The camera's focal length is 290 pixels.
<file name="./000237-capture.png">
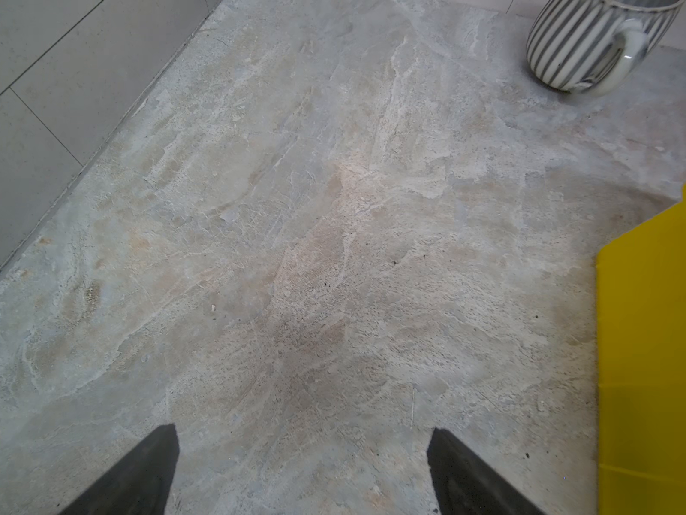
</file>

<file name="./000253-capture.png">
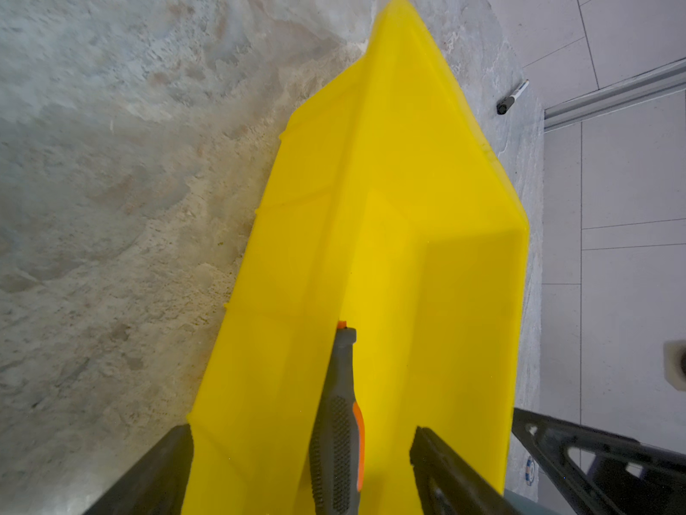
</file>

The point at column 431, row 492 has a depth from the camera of 8 cm.
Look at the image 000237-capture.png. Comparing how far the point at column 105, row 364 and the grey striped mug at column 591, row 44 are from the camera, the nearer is the point at column 105, row 364.
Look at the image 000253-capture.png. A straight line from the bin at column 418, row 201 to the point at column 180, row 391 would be 18 cm long.
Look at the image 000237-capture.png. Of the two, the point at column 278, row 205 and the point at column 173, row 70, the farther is the point at column 173, row 70.
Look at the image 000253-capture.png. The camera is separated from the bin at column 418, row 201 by 22 cm.
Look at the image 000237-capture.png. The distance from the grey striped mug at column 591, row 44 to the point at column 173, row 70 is 41 cm.
